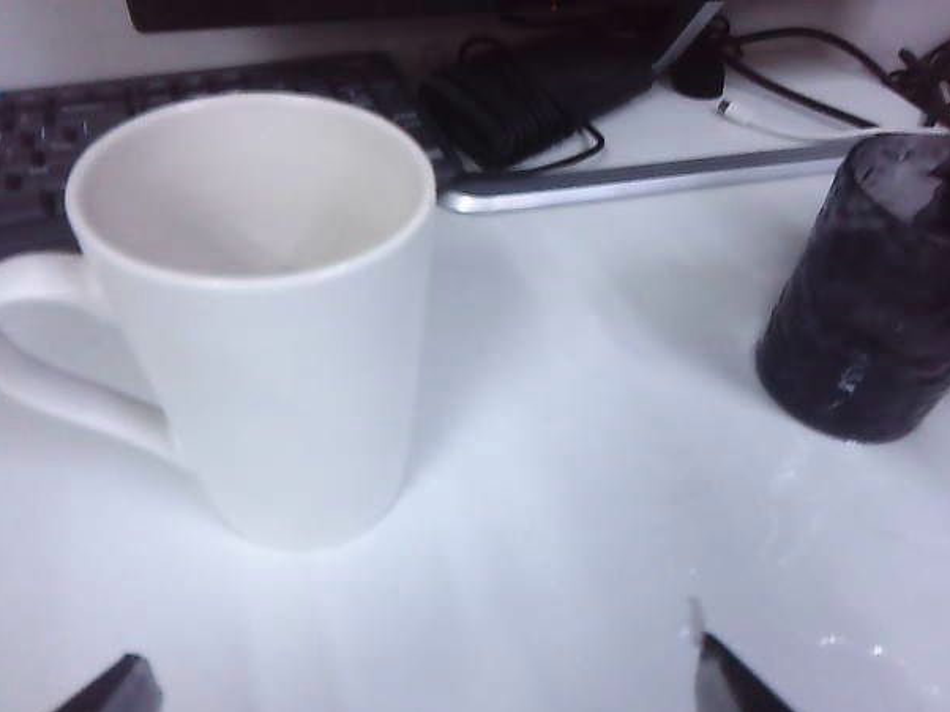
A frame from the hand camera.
Operator: In a list sorted by increasing x-coordinate, would an object exactly at the image centre come after or before the white cup at pixel 251,228?
Robot: after
Operator: Hand placement for shoving the white cup at pixel 251,228 toward the gripper: left or right side of it, from the camera's view?
Robot: left
Operator: If the arm reached for the image centre instead of the black cup at pixel 873,332, which way would it need to shift to reach the black cup at pixel 873,332, right or left?
Robot: right
Operator: Swinging the camera right or left would put the black cup at pixel 873,332 closer to the centre of view. Which is it?
Robot: right
